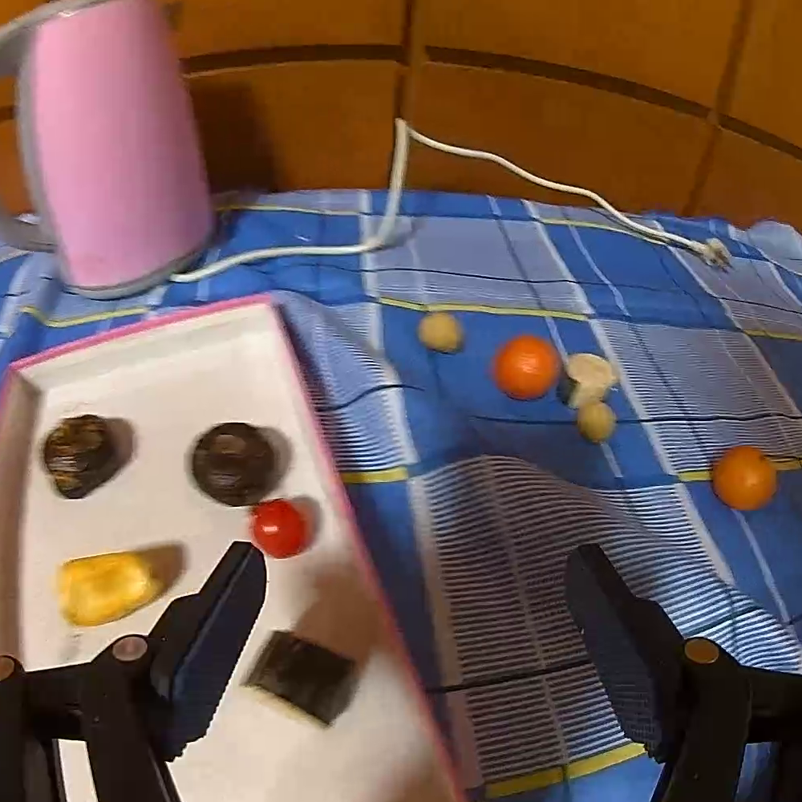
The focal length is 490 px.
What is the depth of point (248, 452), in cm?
21.9
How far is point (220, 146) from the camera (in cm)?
43.9
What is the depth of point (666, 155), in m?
0.49
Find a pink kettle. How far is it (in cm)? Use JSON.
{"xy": [107, 143], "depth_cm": 25.1}
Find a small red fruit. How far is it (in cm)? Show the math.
Position in the image: (277, 524)
Edge pixels: (250, 528), (309, 528)
Size in the image = 309 - 250 = 59 px
Physical size: about 2.5 cm
Distance = focal length * physical size / size in the image = 490 * 2.5 / 59 = 20.8 cm
